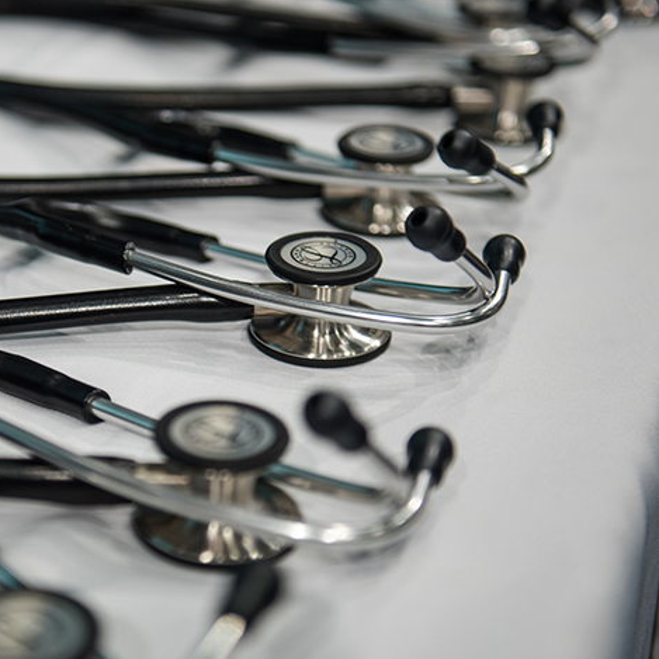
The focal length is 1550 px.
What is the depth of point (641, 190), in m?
0.663
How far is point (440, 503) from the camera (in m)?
0.439
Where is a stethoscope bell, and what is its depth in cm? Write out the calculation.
Pixel: (221, 478)
Opposite edges: (204, 565), (232, 402)
Size in pixels = √((232 − 204)² + (565 − 402)²) = 165 px
Real size ≈ 4.4 cm
Depth = focal length × real size ÷ size in pixels = 1550 × 4.4 ÷ 165 = 41.3 cm
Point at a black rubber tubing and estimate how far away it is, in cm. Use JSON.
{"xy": [69, 311], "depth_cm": 50.5}
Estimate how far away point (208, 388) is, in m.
0.495
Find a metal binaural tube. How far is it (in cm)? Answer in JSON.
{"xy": [214, 510], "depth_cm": 38.8}
